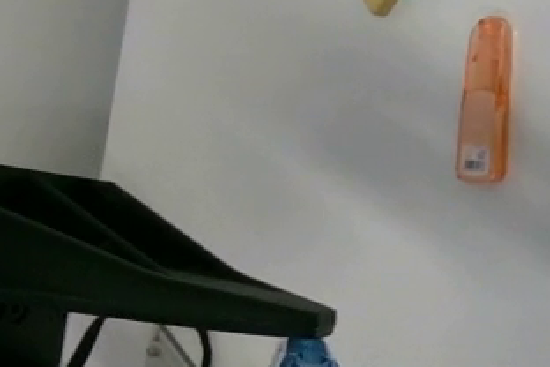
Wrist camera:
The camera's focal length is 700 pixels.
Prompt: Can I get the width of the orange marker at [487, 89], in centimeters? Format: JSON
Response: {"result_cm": 2.5}

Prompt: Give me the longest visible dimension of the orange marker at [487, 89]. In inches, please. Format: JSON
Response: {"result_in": 3.3}

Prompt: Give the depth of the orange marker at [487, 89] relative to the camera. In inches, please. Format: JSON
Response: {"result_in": 14.0}

